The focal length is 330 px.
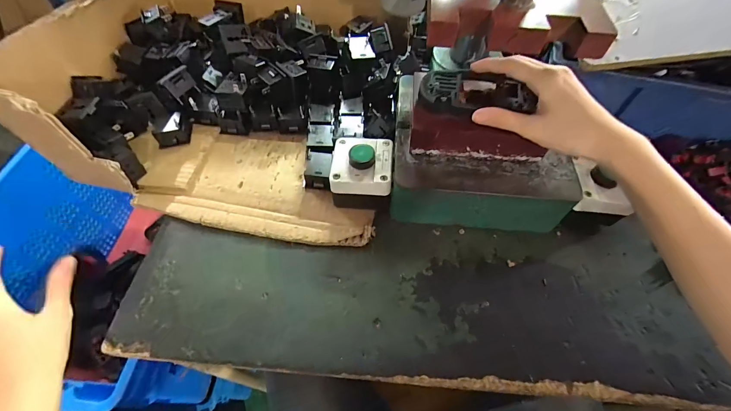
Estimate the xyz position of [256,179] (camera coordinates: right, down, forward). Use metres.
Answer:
(-0.136, -0.033, 0.407)

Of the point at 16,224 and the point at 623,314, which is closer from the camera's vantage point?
the point at 623,314

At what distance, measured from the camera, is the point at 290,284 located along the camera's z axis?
0.341 metres

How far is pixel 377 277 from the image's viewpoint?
1.143 ft

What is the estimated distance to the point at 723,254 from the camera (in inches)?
9.06

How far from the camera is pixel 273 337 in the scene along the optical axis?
311 mm

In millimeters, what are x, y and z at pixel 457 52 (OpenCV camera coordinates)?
(127, -210, 449)

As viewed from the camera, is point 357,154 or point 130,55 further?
point 130,55

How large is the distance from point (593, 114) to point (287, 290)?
32.0cm

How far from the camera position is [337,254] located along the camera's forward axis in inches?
14.21

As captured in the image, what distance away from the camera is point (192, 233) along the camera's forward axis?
36.7cm

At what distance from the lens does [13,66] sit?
34.1 centimetres

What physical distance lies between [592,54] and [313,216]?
0.304m

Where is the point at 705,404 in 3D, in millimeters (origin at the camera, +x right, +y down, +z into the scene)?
(300, 175, 287)

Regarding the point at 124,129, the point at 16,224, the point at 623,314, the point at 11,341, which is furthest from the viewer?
the point at 16,224

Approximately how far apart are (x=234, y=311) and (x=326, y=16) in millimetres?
454

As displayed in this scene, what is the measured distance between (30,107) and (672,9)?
65.8 centimetres

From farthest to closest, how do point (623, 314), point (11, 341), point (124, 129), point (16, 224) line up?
point (16, 224) → point (124, 129) → point (623, 314) → point (11, 341)

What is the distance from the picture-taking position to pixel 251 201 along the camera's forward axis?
38.9 cm

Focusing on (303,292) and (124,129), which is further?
(124,129)

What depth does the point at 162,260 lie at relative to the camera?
1.145 feet

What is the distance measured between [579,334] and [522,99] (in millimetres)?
247

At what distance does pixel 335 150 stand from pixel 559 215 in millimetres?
257
